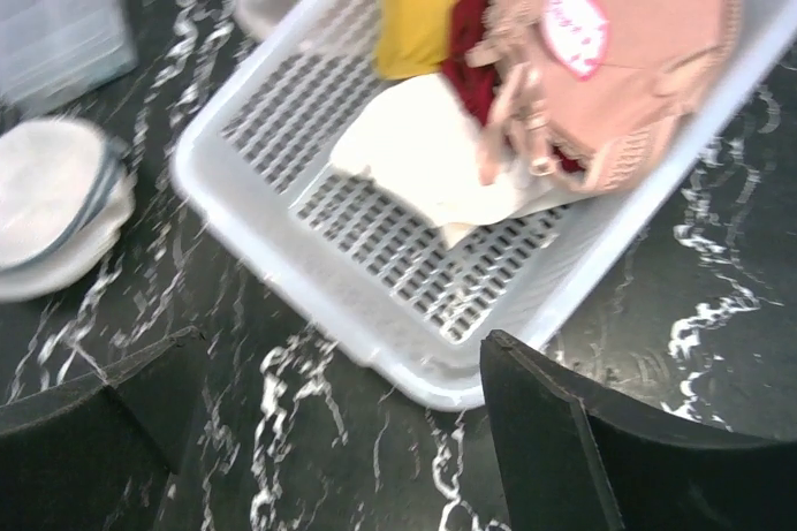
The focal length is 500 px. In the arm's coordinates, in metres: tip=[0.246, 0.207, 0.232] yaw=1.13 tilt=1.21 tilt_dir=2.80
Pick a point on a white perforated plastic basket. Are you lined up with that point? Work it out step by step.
White perforated plastic basket: pixel (407, 300)
Going straight down, the gripper lands at: (407, 385)
Gap right in the picture ≈ -0.016 m
Gap up in the picture ≈ 0.076 m
Picture right, in the arm's axes = (cos(yaw), sin(yaw)) = (cos(1.13), sin(1.13)) = (0.427, 0.904)
Picture up, in the arm's axes = (-sin(yaw), cos(yaw)) = (-0.904, 0.427)
Move = gap right × picture right + gap up × picture up = -0.016 × (0.427, 0.904) + 0.076 × (-0.904, 0.427) = (-0.076, 0.018) m
New position = tip + move = (0.246, 0.207) + (-0.076, 0.018) = (0.170, 0.225) m
Distance to move = √((-0.076)² + 0.018²) = 0.078 m
Lined up (within 0.02 m)? 0.078 ≥ 0.02, so no
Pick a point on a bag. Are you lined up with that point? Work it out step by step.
Bag: pixel (610, 63)
Going straight down, the gripper lands at: (407, 385)
Gap right in the picture ≈ 0.132 m
Gap up in the picture ≈ 0.197 m
Picture right, in the arm's axes = (cos(yaw), sin(yaw)) = (cos(1.13), sin(1.13)) = (0.427, 0.904)
Picture up, in the arm's axes = (-sin(yaw), cos(yaw)) = (-0.904, 0.427)
Move = gap right × picture right + gap up × picture up = 0.132 × (0.427, 0.904) + 0.197 × (-0.904, 0.427) = (-0.122, 0.203) m
New position = tip + move = (0.246, 0.207) + (-0.122, 0.203) = (0.124, 0.410) m
Distance to move = √((-0.122)² + 0.203²) = 0.237 m
Lined up (within 0.02 m)? 0.237 ≥ 0.02, so no
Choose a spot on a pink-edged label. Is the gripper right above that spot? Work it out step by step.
Pink-edged label: pixel (583, 33)
Going straight down, the gripper lands at: (407, 385)
Gap right in the picture ≈ 0.117 m
Gap up in the picture ≈ 0.216 m
Picture right, in the arm's axes = (cos(yaw), sin(yaw)) = (cos(1.13), sin(1.13)) = (0.427, 0.904)
Picture up, in the arm's axes = (-sin(yaw), cos(yaw)) = (-0.904, 0.427)
Move = gap right × picture right + gap up × picture up = 0.117 × (0.427, 0.904) + 0.216 × (-0.904, 0.427) = (-0.145, 0.198) m
New position = tip + move = (0.246, 0.207) + (-0.145, 0.198) = (0.101, 0.405) m
Distance to move = √((-0.145)² + 0.198²) = 0.245 m
Lined up (within 0.02 m)? 0.245 ≥ 0.02, so no
